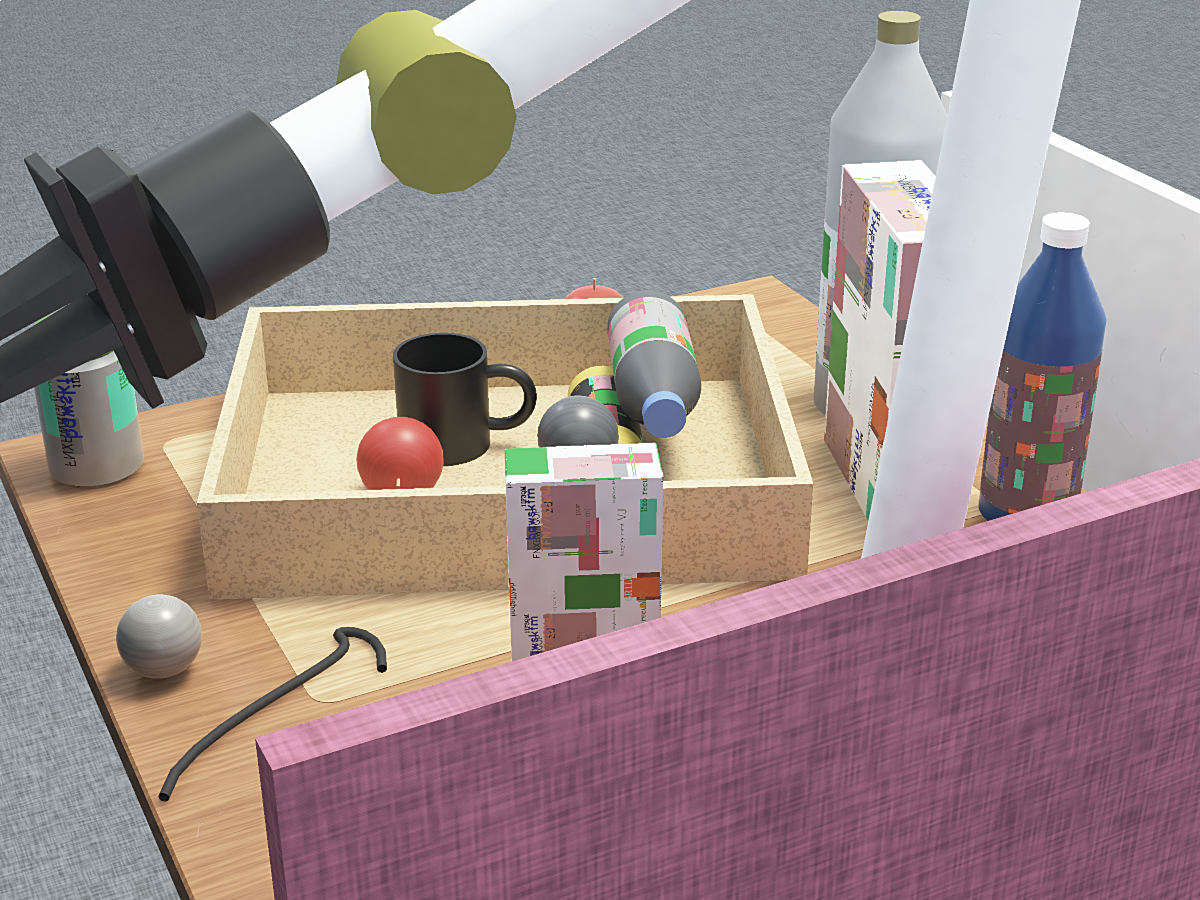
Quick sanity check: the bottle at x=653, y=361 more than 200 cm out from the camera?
no
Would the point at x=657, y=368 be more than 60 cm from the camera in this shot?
yes
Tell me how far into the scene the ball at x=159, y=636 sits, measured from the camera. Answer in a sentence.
It's about 108.7 cm away.
